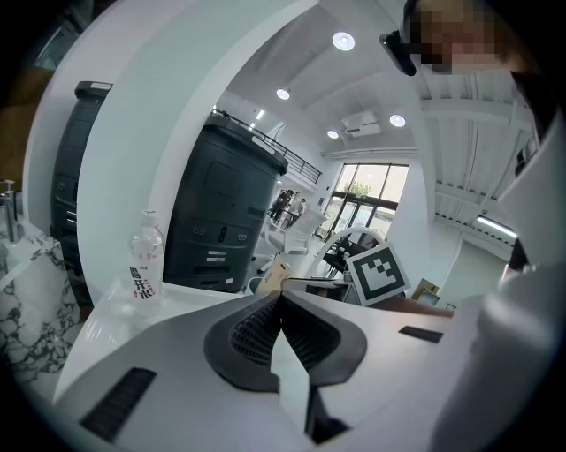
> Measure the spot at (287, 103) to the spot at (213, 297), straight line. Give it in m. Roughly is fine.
6.52 metres
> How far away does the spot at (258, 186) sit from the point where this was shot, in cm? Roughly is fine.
66 centimetres
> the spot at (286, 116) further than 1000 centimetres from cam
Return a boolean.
False
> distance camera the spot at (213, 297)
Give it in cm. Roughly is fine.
31 centimetres
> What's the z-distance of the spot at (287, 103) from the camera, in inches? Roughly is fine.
168 inches
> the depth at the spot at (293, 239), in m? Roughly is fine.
1.38 metres
